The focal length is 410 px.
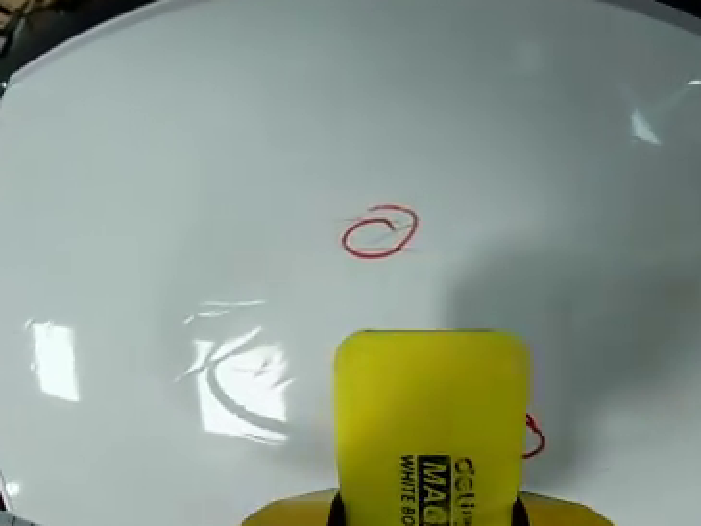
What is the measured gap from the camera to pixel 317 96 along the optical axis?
182mm

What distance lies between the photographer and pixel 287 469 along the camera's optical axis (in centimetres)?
17.9

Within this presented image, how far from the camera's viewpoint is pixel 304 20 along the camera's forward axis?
18.6 cm

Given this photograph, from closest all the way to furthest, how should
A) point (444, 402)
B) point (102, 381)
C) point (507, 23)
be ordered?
point (444, 402)
point (507, 23)
point (102, 381)

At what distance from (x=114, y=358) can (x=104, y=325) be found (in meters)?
0.020

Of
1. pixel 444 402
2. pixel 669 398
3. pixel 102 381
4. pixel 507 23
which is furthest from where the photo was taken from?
pixel 102 381

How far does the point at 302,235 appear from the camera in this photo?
18.0cm

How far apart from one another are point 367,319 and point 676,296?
14.6 cm

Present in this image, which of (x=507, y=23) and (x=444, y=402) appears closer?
(x=444, y=402)

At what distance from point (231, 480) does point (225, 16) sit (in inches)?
10.04

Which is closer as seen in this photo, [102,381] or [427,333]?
[427,333]

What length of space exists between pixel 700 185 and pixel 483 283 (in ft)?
0.410

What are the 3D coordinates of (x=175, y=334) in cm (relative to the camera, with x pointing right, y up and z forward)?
(-9.1, -3.3, 19.3)

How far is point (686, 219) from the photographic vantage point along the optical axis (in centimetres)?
14.3

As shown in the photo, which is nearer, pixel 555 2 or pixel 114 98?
pixel 555 2

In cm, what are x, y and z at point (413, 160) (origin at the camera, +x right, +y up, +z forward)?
(2.6, 4.5, 17.1)

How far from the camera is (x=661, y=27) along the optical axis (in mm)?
146

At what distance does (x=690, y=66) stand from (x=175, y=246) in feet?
0.943

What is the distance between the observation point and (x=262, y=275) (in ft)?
0.603

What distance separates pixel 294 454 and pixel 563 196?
0.172 metres

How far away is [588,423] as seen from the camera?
0.491 ft

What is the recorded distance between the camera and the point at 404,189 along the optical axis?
0.562ft

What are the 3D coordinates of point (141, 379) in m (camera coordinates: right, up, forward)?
(-0.120, -0.059, 0.198)
